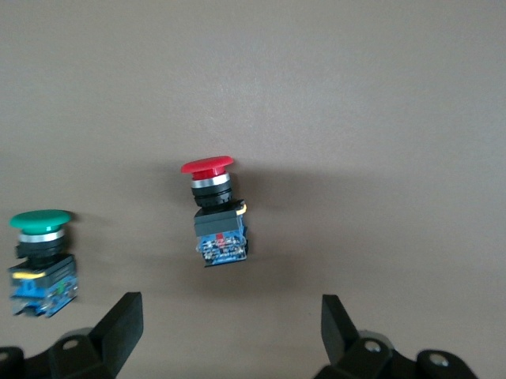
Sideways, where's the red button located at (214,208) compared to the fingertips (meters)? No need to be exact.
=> Left: 0.02 m
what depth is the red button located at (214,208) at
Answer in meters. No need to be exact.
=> Roughly 0.23 m
